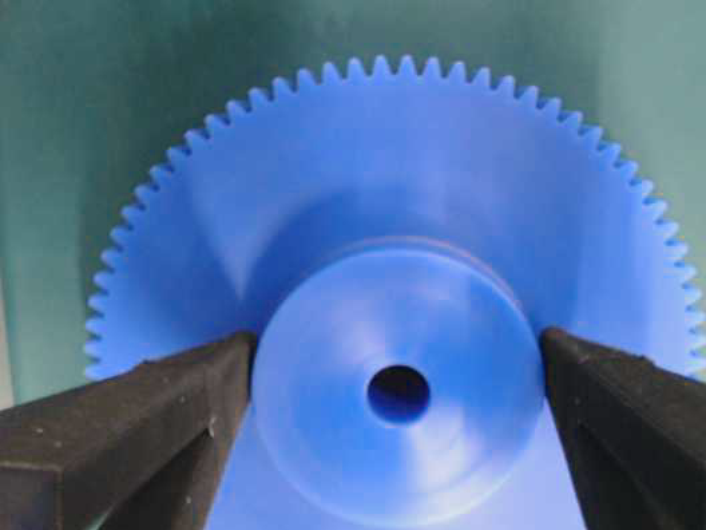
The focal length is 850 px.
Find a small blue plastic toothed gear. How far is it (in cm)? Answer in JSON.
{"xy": [399, 221], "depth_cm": 15.2}
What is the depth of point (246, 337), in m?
0.164
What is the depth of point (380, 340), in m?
0.149
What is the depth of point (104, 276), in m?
0.169
